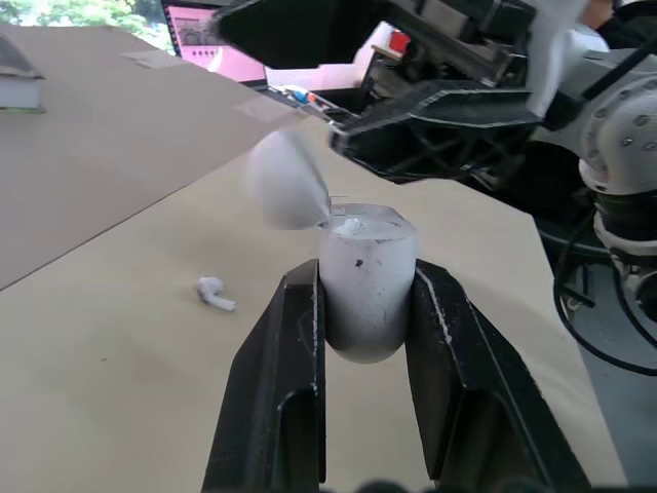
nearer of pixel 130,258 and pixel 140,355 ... pixel 140,355
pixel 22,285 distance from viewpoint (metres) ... 0.22
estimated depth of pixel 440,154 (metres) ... 0.11
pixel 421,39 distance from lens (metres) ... 0.14
